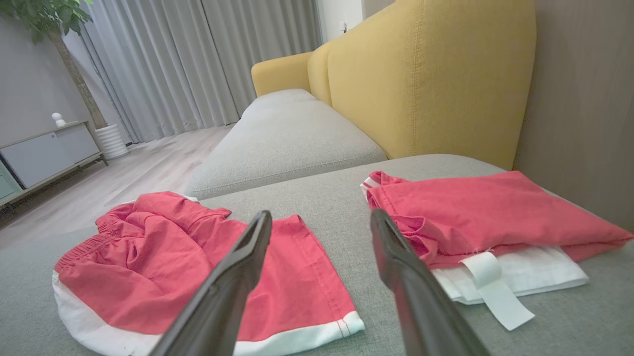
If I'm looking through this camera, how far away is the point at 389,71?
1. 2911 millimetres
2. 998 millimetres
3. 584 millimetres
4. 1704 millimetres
3.

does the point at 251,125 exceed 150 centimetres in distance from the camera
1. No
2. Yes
1.

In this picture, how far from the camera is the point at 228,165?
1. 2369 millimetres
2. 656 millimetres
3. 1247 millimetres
2.

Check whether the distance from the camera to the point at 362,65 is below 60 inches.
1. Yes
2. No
1.

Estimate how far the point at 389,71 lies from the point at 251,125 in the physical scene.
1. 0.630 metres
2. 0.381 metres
1.

